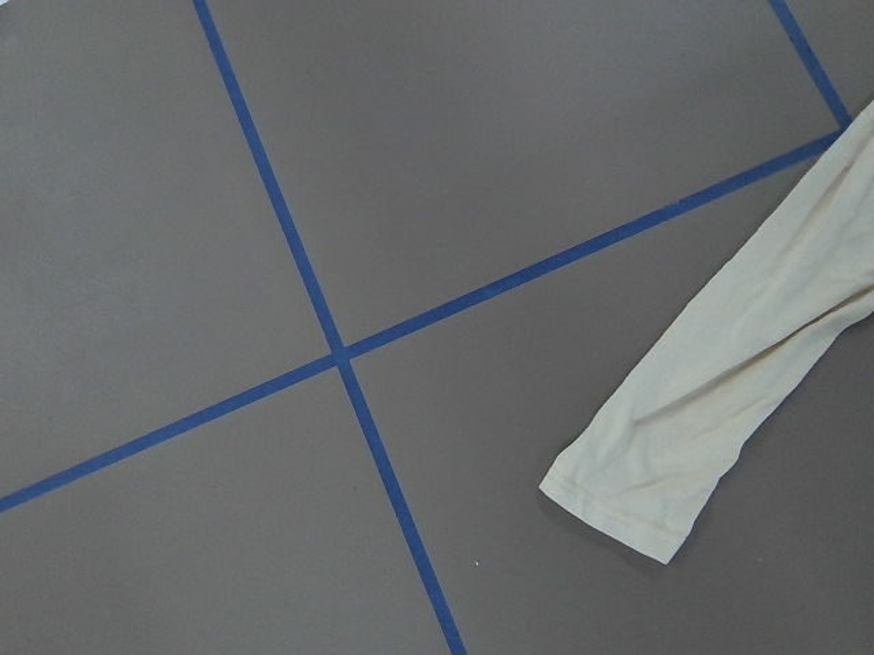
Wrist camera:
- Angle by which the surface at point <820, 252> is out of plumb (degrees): 82 deg
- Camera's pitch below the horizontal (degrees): 80 deg
